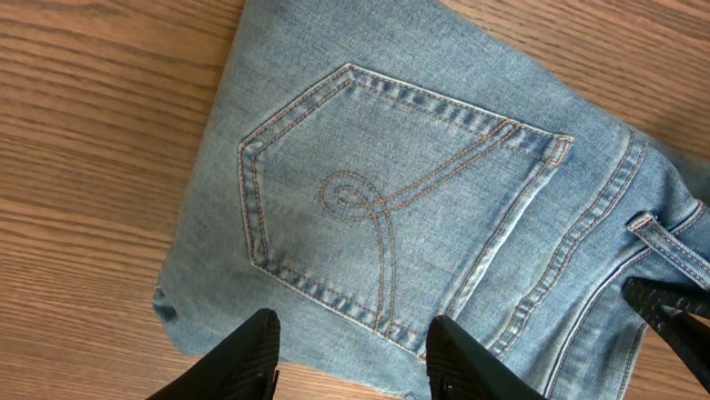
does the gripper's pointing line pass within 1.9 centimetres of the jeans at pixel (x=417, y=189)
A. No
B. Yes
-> A. No
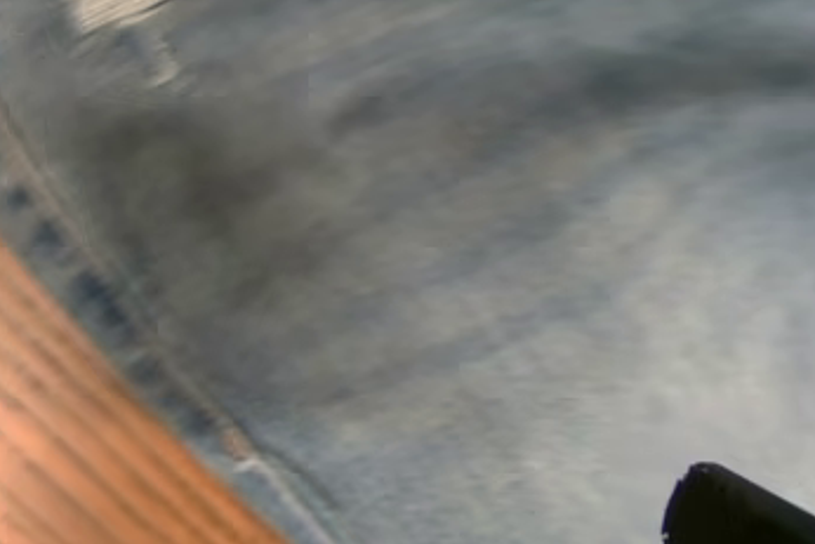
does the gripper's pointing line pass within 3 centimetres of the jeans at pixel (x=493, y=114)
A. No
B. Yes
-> A. No
